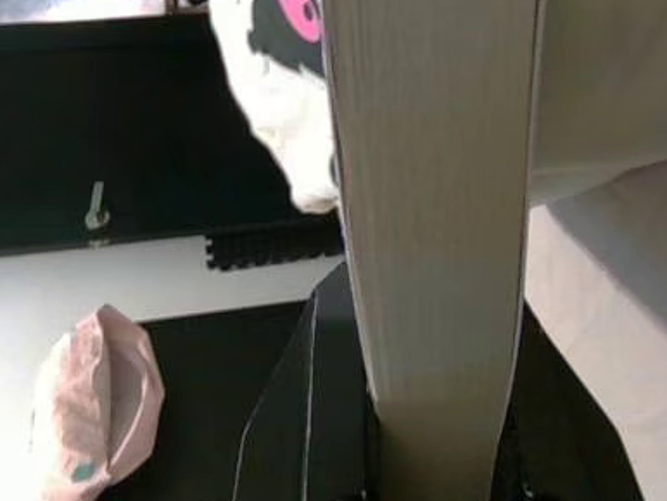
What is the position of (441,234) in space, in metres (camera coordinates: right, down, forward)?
(0.009, -0.001, 0.061)

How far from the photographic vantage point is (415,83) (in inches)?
2.24

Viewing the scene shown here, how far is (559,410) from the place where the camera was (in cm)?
7.3

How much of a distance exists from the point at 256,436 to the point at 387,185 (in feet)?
0.09

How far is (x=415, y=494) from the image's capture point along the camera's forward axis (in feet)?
0.24

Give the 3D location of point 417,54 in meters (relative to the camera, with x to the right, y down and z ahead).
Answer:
(0.007, -0.016, 0.056)

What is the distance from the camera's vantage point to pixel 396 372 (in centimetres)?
6.7

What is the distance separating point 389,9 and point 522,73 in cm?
1.2

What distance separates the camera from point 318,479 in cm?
6.5

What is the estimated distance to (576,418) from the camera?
72 millimetres

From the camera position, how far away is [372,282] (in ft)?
0.20

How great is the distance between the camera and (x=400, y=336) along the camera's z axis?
0.213 feet
